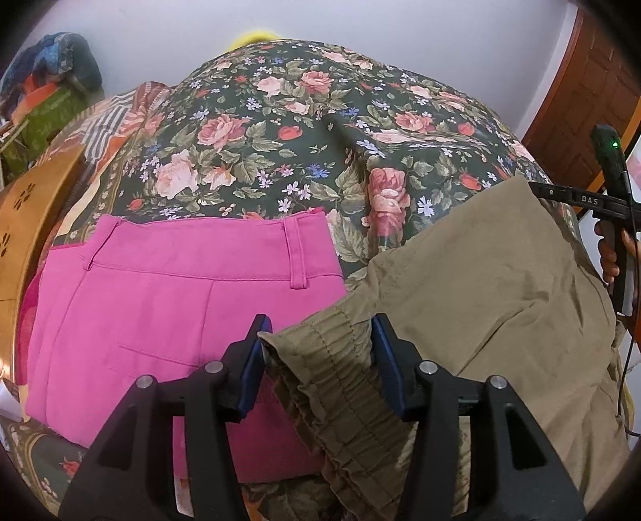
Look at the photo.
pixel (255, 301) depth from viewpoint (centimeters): 12.5
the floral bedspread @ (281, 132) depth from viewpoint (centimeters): 24.5
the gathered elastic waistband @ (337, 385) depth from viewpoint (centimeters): 9.8
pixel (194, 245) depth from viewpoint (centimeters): 14.2
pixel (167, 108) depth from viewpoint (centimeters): 27.5
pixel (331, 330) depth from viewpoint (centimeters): 10.8
